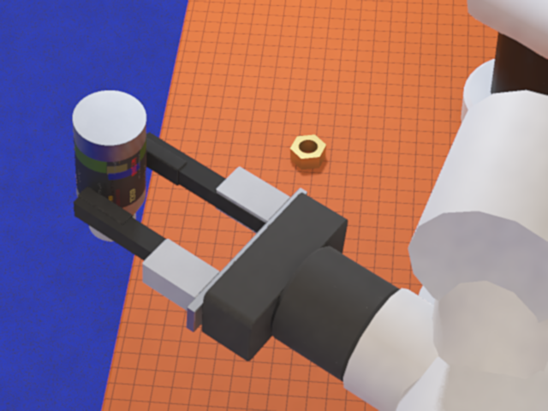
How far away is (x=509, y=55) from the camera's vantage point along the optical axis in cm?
116.1

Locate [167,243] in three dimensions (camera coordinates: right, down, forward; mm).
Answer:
(-62, 22, 862)

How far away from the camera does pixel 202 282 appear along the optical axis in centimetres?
84.6

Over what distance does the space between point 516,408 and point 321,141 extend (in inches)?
18.72

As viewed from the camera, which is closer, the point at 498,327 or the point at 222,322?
the point at 498,327

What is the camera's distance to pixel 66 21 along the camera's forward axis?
99.08 inches

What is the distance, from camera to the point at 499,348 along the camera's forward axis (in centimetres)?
77.8

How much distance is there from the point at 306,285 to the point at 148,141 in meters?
0.153

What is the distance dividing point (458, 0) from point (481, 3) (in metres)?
0.221

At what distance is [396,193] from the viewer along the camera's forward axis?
1.190m

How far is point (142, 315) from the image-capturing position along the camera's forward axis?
1.108 m

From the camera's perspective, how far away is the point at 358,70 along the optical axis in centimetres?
129.1

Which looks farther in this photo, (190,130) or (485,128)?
(190,130)

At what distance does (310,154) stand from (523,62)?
7.35 inches

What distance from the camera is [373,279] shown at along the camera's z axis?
833 millimetres

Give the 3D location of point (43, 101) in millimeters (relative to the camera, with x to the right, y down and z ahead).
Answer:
(-373, -168, 2383)

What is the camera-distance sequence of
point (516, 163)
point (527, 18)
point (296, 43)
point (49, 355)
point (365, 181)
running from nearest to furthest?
point (516, 163) < point (527, 18) < point (365, 181) < point (296, 43) < point (49, 355)
